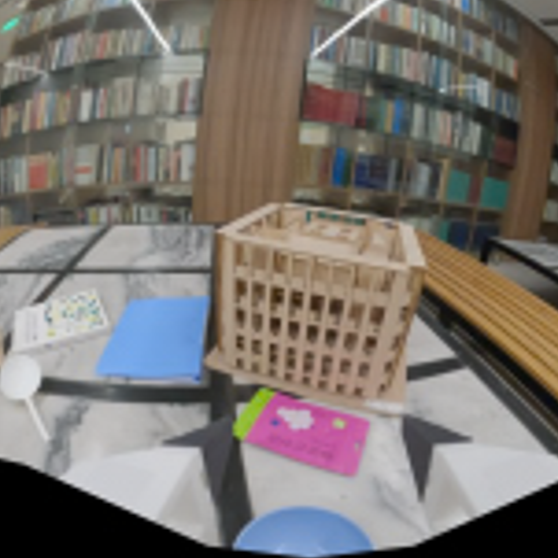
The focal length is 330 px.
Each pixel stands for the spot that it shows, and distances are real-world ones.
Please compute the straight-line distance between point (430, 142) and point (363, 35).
106.9cm
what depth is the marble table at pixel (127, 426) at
46.6cm
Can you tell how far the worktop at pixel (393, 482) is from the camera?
39.5cm
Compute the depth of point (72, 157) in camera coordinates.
194.5cm
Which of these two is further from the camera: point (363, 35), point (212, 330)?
Point (363, 35)
